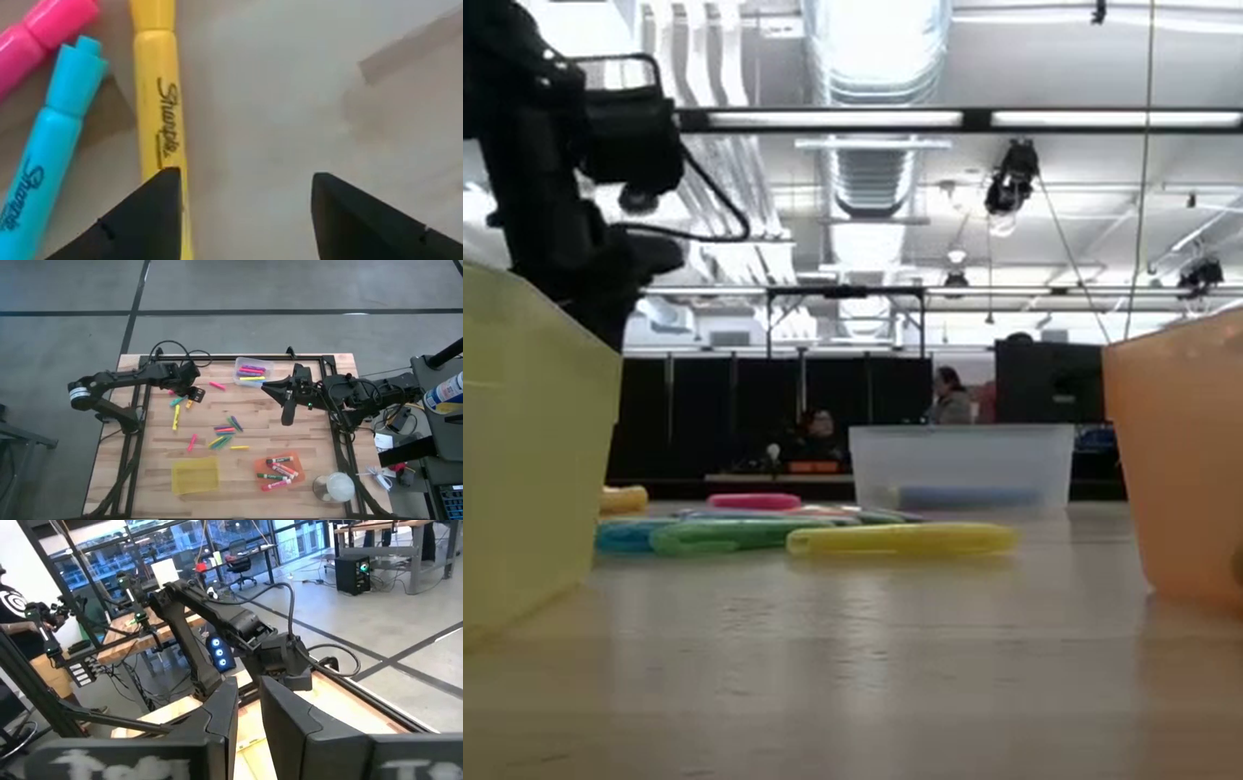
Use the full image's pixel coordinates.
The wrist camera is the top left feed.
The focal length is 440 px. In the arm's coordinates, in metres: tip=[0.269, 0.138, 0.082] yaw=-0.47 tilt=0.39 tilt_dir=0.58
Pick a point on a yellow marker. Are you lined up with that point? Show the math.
Yellow marker: pixel (159, 98)
Going straight down, the gripper lands at: (203, 160)
Gap right in the picture ≈ -0.019 m
Gap up in the picture ≈ 0.025 m
Picture right, in the arm's axes = (cos(yaw), sin(yaw)) = (cos(-0.47), sin(-0.47)) = (0.892, -0.453)
Picture up, in the arm's axes = (-sin(yaw), cos(yaw)) = (0.453, 0.892)
Move = gap right × picture right + gap up × picture up = -0.019 × (0.892, -0.453) + 0.025 × (0.453, 0.892) = (-0.006, 0.031) m
Target = tip + move = (0.269, 0.138) + (-0.006, 0.031) = (0.263, 0.169) m
Distance to move = √((-0.006)² + 0.031²) = 0.032 m
Lined up (within 0.02 m)? 0.032 ≥ 0.02, so no
